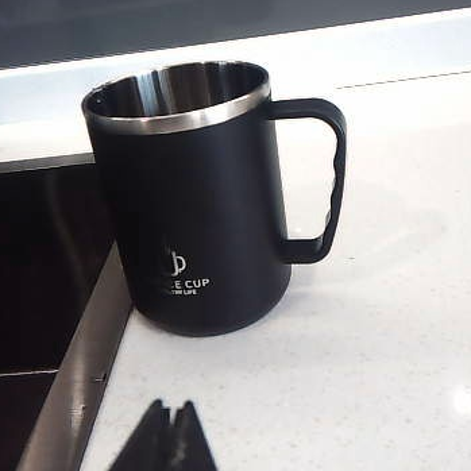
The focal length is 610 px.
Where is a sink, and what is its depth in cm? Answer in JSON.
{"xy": [70, 400], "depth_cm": 25.6}
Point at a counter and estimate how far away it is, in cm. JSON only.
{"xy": [468, 313], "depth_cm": 27.7}
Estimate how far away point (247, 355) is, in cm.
27.1
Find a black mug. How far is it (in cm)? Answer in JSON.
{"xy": [193, 212], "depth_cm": 25.2}
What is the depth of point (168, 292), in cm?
27.3
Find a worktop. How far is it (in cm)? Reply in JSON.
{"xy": [441, 313], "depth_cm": 27.9}
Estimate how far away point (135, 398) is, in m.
0.26
